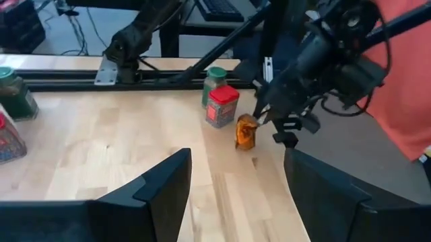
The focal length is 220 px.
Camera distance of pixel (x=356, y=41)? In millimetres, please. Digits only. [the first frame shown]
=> 309
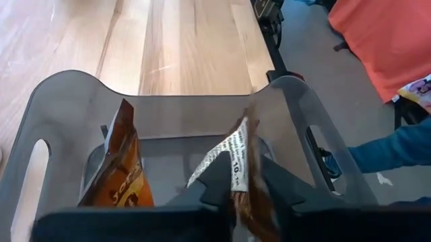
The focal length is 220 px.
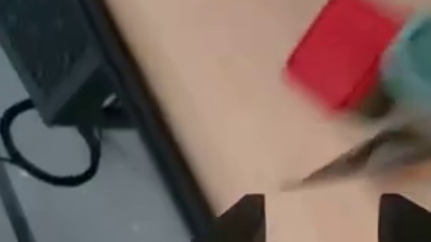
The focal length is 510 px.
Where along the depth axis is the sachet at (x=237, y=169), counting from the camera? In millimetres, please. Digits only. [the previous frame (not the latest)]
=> 88
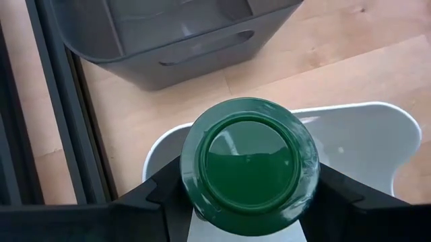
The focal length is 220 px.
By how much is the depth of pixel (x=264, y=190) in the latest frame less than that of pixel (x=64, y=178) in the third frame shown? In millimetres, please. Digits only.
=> 1356
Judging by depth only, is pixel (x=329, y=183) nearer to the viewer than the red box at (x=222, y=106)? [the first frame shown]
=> yes
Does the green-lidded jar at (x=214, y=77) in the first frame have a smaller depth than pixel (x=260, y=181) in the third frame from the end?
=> no
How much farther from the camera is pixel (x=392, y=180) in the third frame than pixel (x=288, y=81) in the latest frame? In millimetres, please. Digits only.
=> 134
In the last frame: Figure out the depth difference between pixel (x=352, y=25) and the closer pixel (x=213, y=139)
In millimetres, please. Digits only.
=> 121
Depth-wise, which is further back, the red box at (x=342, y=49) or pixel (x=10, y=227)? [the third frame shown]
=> pixel (x=10, y=227)
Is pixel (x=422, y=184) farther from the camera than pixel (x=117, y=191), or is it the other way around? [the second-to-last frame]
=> pixel (x=117, y=191)
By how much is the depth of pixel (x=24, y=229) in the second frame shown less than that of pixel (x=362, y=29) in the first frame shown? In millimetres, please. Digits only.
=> 150
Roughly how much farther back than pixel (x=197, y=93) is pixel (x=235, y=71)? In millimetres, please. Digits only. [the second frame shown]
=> 38
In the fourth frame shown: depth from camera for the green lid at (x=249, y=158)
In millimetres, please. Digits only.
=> 73
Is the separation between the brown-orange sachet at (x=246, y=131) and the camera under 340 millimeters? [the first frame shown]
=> no
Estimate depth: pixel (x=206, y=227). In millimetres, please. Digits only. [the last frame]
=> 163
